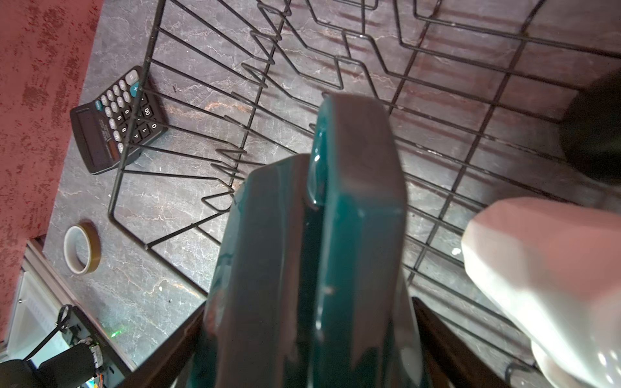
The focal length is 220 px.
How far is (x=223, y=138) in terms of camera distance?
306 millimetres

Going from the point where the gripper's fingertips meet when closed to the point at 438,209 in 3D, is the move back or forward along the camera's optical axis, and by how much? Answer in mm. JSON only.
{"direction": "forward", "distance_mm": 122}

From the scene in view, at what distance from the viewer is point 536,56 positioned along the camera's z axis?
18.8cm

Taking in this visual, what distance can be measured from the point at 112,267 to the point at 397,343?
518 millimetres

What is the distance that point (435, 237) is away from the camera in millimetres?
218

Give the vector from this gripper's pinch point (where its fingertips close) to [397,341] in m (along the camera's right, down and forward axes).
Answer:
(0.027, -0.009, -0.032)

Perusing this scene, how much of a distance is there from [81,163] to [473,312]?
66.0 cm

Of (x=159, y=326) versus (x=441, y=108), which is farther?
(x=159, y=326)

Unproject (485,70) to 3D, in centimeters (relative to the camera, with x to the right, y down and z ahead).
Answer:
(16.5, -10.1, 20.0)

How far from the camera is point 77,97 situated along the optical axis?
472 mm

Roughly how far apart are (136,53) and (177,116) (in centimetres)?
14.1

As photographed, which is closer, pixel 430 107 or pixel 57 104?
pixel 430 107

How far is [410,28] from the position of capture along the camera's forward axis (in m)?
0.22

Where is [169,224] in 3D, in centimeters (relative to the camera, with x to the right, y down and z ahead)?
(-21.9, 5.4, 34.7)

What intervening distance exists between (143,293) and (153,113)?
0.28 m

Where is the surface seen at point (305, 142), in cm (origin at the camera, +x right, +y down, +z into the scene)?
(-0.1, -5.1, 26.0)

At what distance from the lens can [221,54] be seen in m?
0.30

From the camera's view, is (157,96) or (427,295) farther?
(157,96)

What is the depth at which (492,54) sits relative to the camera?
0.648ft

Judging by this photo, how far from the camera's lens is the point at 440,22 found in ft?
0.68

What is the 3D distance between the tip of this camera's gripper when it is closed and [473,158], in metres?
0.21

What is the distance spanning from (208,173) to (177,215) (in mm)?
89

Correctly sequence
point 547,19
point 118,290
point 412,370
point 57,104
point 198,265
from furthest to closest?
point 57,104
point 118,290
point 198,265
point 547,19
point 412,370

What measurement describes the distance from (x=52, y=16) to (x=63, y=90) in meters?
0.12

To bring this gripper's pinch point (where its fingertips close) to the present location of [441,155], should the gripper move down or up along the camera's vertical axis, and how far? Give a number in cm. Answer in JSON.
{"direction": "up", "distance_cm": 8.1}

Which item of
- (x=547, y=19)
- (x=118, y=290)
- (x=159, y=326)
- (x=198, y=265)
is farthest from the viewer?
(x=118, y=290)

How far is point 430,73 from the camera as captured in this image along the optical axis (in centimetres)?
21.4
